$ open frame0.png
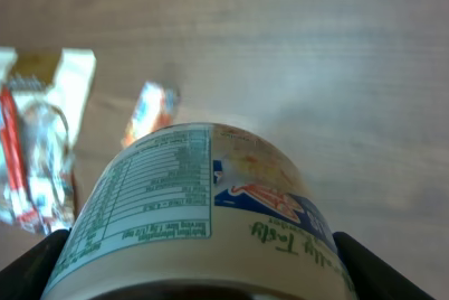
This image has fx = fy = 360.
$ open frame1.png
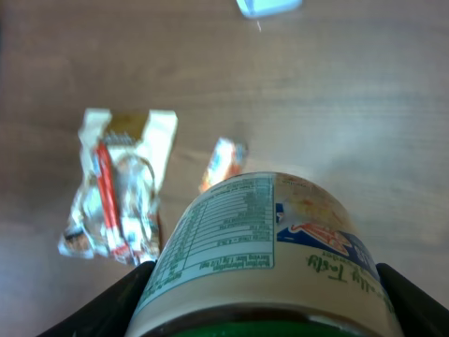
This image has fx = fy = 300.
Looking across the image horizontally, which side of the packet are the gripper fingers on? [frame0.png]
right
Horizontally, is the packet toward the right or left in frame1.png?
left
